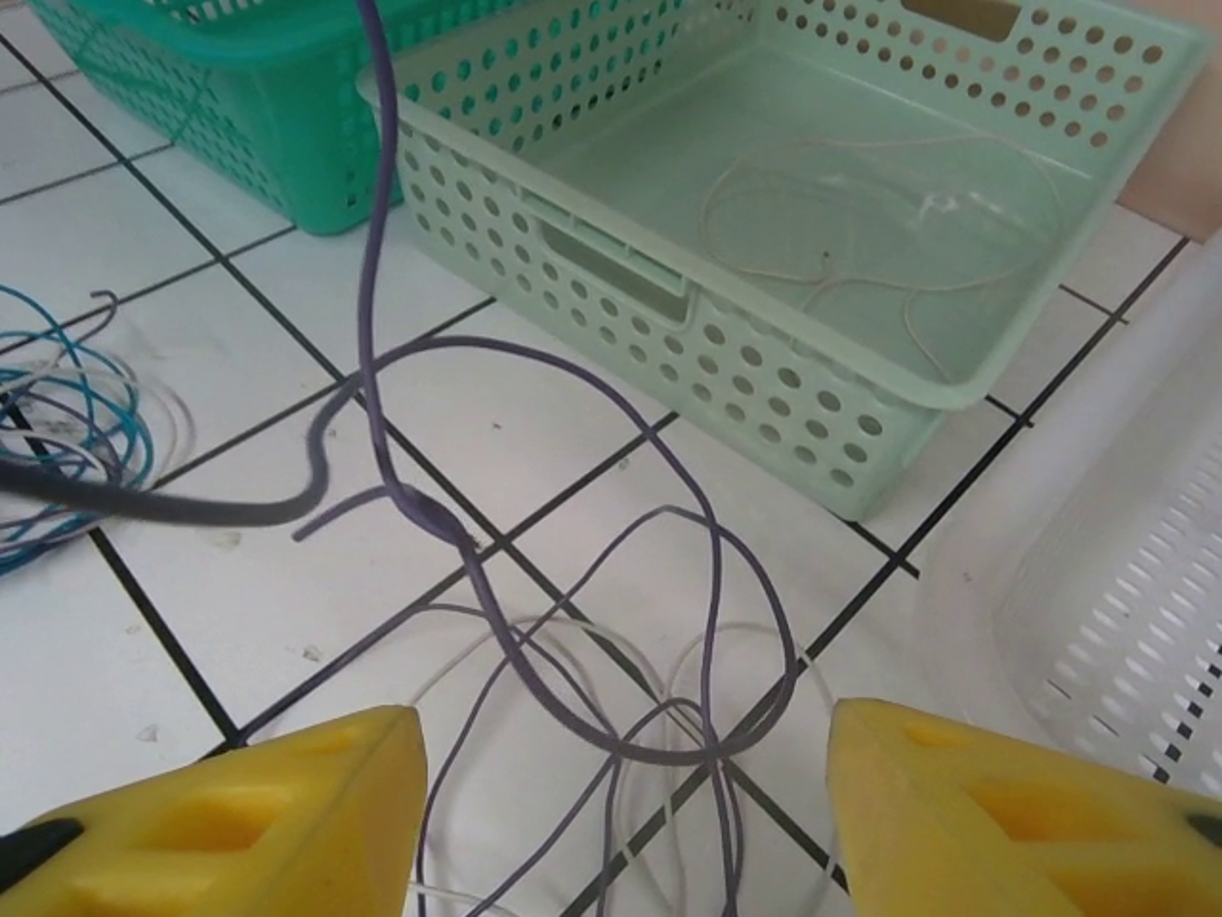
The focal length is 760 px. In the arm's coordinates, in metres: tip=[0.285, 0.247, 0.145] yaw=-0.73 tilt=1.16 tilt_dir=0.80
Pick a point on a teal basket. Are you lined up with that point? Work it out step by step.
Teal basket: at (249, 81)
Where the gripper would land if lowered vertically: below the image
Error right in the image ≈ -0.126 m
Error up in the image ≈ 0.236 m
Image right, in the arm's axes = (cos(yaw), sin(yaw)) = (cos(-0.73), sin(-0.73)) = (0.745, -0.667)
Image up, in the arm's axes = (-sin(yaw), cos(yaw)) = (0.667, 0.745)
Move = error right * image right + error up * image up = -0.126 * (0.745, -0.667) + 0.236 * (0.667, 0.745) = (0.064, 0.260) m
New position = tip + move = (0.285, 0.247) + (0.064, 0.260) = (0.349, 0.507) m
Length of the move = sqrt(0.064^2 + 0.260^2) = 0.268 m
Lined up (within 0.02 m)? 0.268 >= 0.02, so no
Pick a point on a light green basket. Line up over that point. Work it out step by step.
Light green basket: at (569, 132)
Where the gripper would land if lowered vertically: below the image
Error right in the image ≈ -0.016 m
Error up in the image ≈ 0.359 m
Image right, in the arm's axes = (cos(yaw), sin(yaw)) = (cos(-0.73), sin(-0.73)) = (0.745, -0.667)
Image up, in the arm's axes = (-sin(yaw), cos(yaw)) = (0.667, 0.745)
Move = error right * image right + error up * image up = -0.016 * (0.745, -0.667) + 0.359 * (0.667, 0.745) = (0.228, 0.278) m
New position = tip + move = (0.285, 0.247) + (0.228, 0.278) = (0.513, 0.525) m
Length of the move = sqrt(0.228^2 + 0.278^2) = 0.360 m
Lined up before the move (within 0.02 m)? 0.360 >= 0.02, so no
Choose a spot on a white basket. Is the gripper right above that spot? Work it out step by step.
White basket: at (1072, 583)
Where the gripper would land if lowered vertically: below the image
Error right in the image ≈ 0.172 m
Error up in the image ≈ 0.106 m
Image right, in the arm's axes = (cos(yaw), sin(yaw)) = (cos(-0.73), sin(-0.73)) = (0.745, -0.667)
Image up, in the arm's axes = (-sin(yaw), cos(yaw)) = (0.667, 0.745)
Move = error right * image right + error up * image up = 0.172 * (0.745, -0.667) + 0.106 * (0.667, 0.745) = (0.199, -0.036) m
New position = tip + move = (0.285, 0.247) + (0.199, -0.036) = (0.484, 0.211) m
Length of the move = sqrt(0.199^2 + (-0.036)^2) = 0.202 m
Lined up (within 0.02 m)? 0.202 >= 0.02, so no
